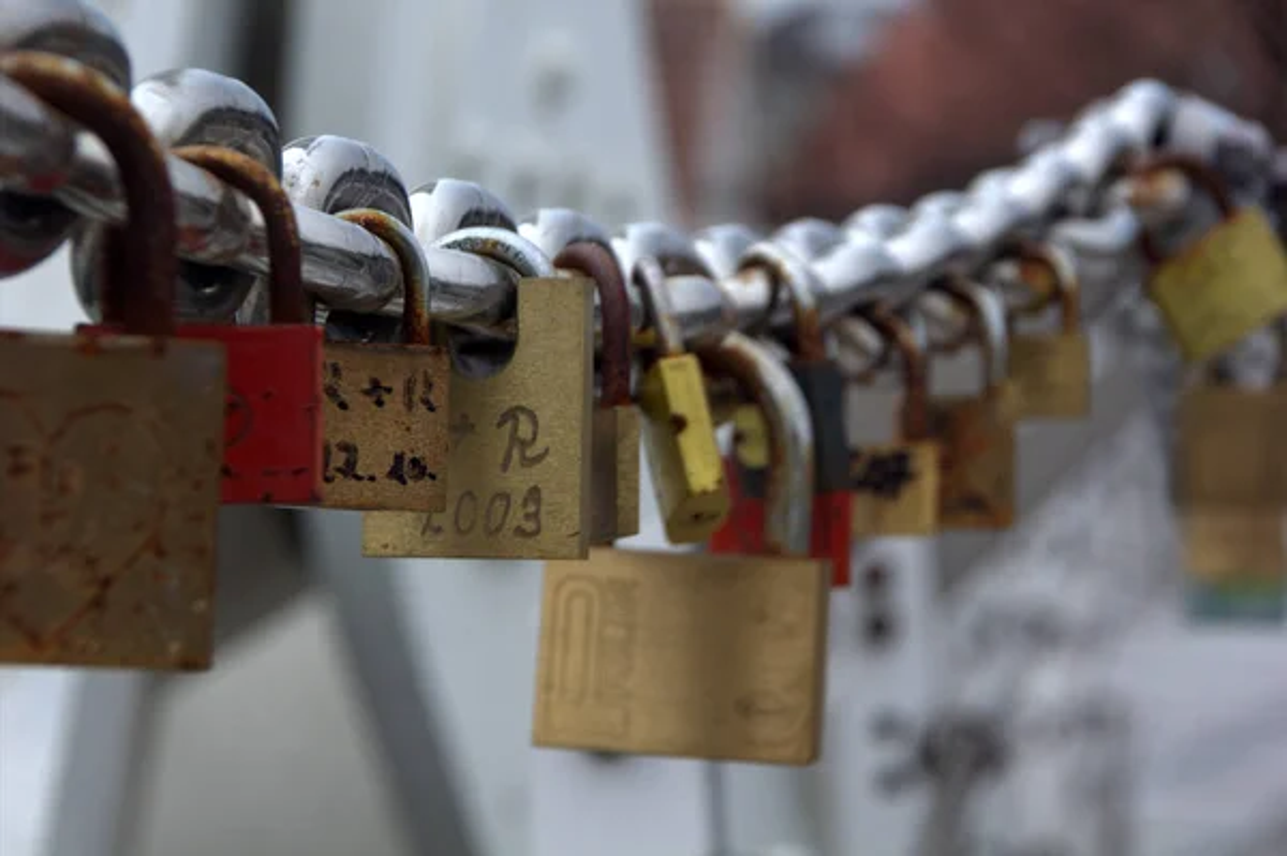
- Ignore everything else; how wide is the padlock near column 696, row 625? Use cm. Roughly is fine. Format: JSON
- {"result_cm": 5}
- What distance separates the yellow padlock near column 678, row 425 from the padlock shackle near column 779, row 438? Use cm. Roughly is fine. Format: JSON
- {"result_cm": 6}
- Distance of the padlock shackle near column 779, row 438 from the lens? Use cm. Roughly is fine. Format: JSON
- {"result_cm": 57}
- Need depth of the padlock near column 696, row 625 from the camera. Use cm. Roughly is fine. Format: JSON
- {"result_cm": 56}
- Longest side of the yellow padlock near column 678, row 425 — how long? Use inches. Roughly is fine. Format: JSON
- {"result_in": 2}
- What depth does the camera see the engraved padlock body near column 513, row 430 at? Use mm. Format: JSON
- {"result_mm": 469}
